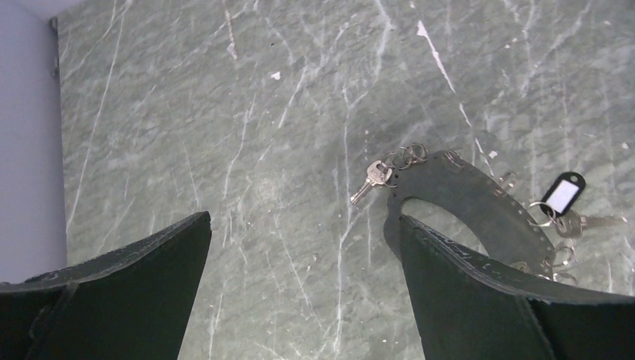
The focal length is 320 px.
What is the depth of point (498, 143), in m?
0.319
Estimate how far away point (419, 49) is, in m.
0.362
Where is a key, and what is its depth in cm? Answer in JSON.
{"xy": [377, 176], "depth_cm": 33.6}
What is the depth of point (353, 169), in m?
0.347
